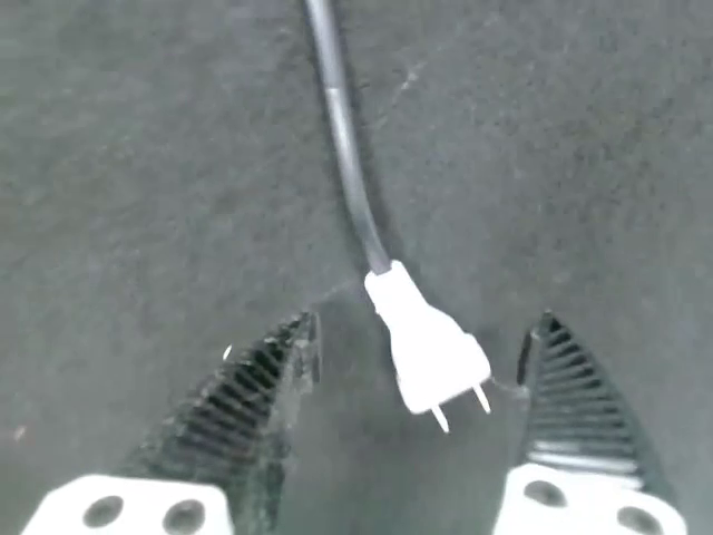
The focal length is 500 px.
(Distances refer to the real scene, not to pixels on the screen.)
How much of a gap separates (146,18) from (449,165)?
0.070 meters

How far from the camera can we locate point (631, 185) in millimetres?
131

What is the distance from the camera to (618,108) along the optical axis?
0.122 metres

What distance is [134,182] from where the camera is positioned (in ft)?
0.353

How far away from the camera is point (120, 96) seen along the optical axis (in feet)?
0.329

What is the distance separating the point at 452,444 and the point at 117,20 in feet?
0.467

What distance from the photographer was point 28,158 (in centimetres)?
10.2

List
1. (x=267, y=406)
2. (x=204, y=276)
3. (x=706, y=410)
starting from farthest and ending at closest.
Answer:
(x=706, y=410)
(x=204, y=276)
(x=267, y=406)

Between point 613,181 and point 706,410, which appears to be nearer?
point 613,181

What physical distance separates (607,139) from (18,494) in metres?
0.178

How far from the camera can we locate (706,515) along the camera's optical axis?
205 mm

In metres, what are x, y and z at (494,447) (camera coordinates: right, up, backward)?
(0.046, -0.060, -0.163)

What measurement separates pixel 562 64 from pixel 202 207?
8.7cm

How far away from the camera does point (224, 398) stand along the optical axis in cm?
9.6

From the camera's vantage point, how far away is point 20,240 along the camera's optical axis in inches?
4.25

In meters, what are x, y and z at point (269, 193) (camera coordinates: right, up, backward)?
(-0.018, 0.015, -0.114)

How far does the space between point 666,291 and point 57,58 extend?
16.4 centimetres

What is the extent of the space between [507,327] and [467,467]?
0.175 ft

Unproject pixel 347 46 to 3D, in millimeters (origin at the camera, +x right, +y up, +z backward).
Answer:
(-1, 44, -104)

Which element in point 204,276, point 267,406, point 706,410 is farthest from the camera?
point 706,410

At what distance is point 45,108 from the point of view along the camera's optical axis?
3.88 inches

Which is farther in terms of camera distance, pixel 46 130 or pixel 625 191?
pixel 625 191

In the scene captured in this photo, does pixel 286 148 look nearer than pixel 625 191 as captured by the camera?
Yes
